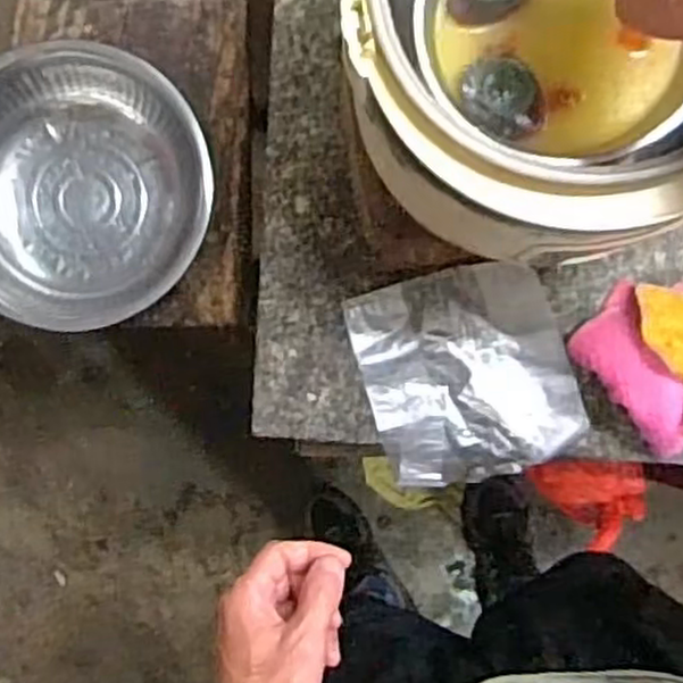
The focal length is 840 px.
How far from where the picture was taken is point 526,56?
21.86 inches

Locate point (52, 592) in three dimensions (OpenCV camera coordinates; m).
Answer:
(-0.522, 0.455, 1.456)

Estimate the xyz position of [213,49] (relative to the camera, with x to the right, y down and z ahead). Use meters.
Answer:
(-0.120, -0.270, 0.783)

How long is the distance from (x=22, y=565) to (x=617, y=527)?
1.02 m

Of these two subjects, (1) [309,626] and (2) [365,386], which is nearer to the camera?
(1) [309,626]

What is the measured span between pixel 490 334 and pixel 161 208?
32.2 centimetres

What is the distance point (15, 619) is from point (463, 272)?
1192 mm

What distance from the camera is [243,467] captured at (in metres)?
1.47

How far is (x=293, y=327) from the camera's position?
667 mm

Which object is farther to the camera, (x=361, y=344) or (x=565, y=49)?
(x=361, y=344)

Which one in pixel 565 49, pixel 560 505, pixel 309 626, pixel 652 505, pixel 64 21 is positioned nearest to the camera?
pixel 309 626

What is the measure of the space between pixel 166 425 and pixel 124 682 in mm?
473

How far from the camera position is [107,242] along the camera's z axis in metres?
0.79

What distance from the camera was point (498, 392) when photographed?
660mm

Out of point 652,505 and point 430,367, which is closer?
point 430,367

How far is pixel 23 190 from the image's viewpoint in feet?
2.50

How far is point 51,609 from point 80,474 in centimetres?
25.7

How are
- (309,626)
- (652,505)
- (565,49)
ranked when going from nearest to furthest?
1. (309,626)
2. (565,49)
3. (652,505)

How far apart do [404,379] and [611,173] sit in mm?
249

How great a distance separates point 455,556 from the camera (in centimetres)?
147.0

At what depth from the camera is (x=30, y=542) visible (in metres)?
1.47

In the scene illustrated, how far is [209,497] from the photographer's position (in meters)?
1.47

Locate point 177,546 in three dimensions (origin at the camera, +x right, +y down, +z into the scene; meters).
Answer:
(-0.294, 0.367, 1.468)
